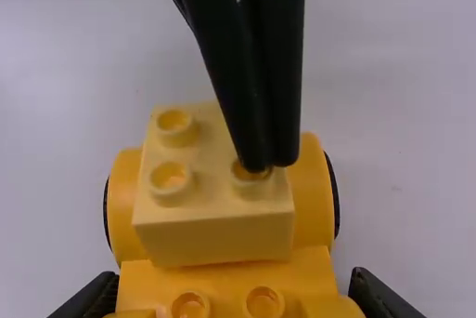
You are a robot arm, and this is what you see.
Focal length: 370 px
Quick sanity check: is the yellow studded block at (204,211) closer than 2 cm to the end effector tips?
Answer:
No.
